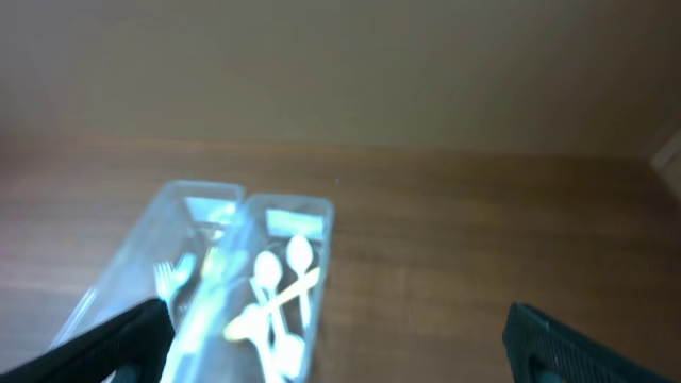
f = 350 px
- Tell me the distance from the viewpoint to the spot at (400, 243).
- Roughly 559 mm.
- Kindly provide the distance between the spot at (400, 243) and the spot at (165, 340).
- Roughly 492 mm.
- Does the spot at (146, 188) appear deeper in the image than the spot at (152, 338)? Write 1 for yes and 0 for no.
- 1
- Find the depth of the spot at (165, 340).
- Roughly 92 mm.
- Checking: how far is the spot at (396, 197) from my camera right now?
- Roughly 629 mm.
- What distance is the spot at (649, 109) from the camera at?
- Roughly 604 mm.
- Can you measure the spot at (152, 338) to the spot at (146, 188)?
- Roughly 669 mm.
